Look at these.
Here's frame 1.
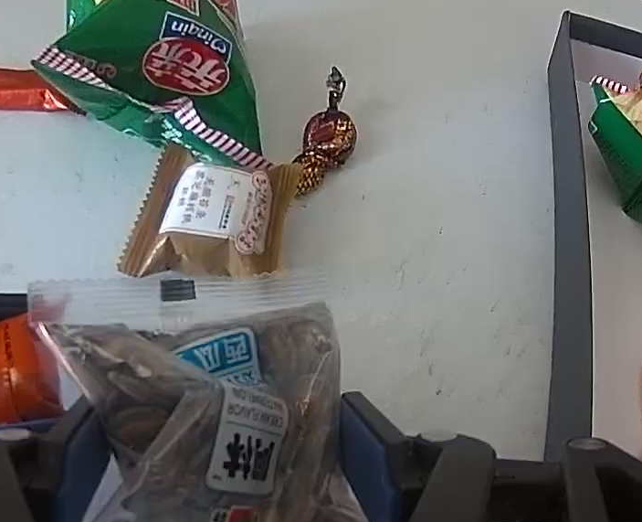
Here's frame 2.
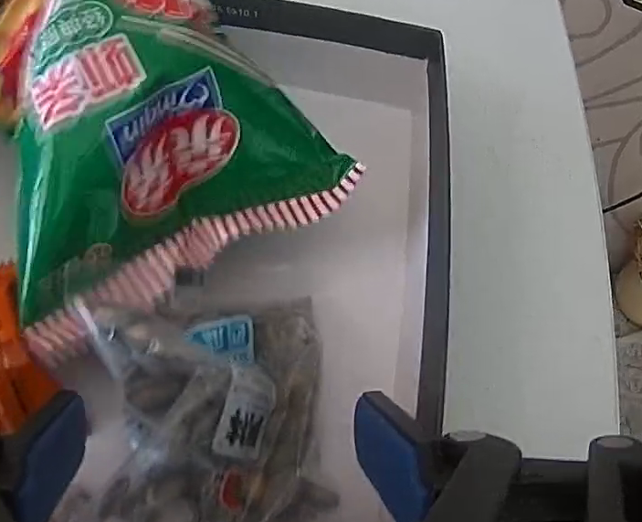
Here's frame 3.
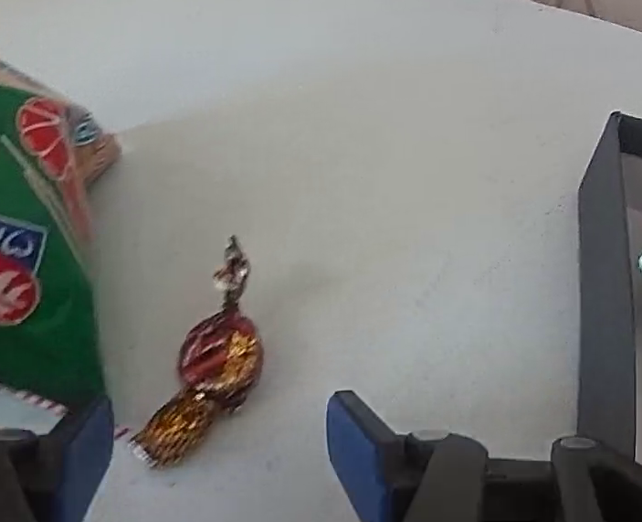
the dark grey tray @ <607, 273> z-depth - 19.5 cm
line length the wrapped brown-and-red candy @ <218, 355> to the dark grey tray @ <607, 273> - 11.8 cm
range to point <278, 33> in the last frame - 29.8 cm
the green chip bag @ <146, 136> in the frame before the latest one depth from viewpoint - 17.5 cm
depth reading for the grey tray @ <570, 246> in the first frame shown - 25.9 cm
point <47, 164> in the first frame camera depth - 29.5 cm
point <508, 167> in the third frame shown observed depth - 25.7 cm
